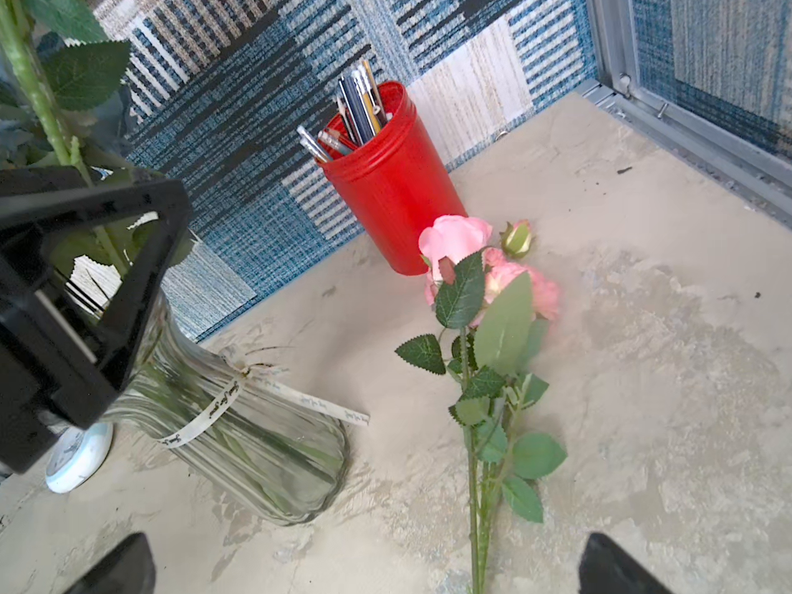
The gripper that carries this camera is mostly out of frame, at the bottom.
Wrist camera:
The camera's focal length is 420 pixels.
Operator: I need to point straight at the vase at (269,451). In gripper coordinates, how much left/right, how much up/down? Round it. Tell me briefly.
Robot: Go 9 cm left and 14 cm down.
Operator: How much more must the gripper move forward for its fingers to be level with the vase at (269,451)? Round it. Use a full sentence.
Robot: The approach depth from the fingertips to the vase at (269,451) is about 18 cm.
